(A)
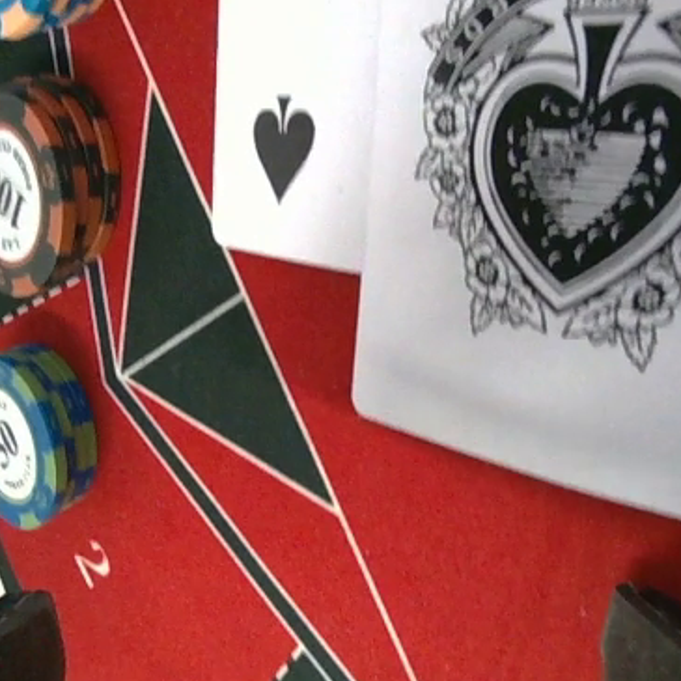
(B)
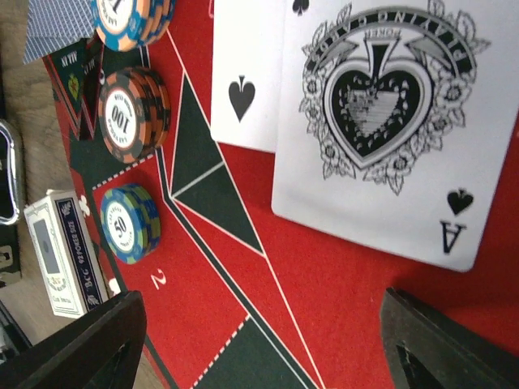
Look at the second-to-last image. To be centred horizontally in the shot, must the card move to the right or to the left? Left
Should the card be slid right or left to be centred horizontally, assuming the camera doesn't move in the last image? Left
